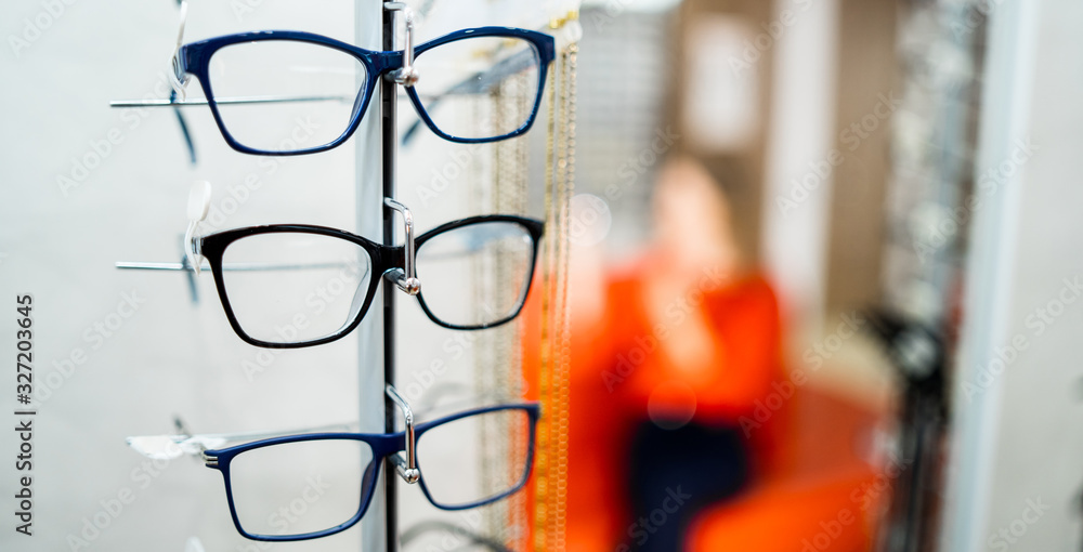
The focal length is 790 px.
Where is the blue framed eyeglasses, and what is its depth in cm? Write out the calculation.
Position in the image: (349, 75)
Edge pixels: (173, 101), (544, 78)
Span in pixels = √((544 - 173)² + (101 - 78)²) = 372 px
Physical span ≈ 15.0 cm
Depth = focal length · physical span / span in pixels = 790 · 15.0 / 372 = 31.9 cm
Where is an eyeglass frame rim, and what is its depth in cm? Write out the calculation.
Position in the image: (373, 68)
Edge pixels: (178, 71), (548, 68)
Span in pixels = √((548 - 178)² + (71 - 68)²) = 370 px
Physical span ≈ 11.8 cm
Depth = focal length · physical span / span in pixels = 790 · 11.8 / 370 = 25.2 cm
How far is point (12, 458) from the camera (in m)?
0.33
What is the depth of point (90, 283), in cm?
32.7
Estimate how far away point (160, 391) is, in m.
0.34
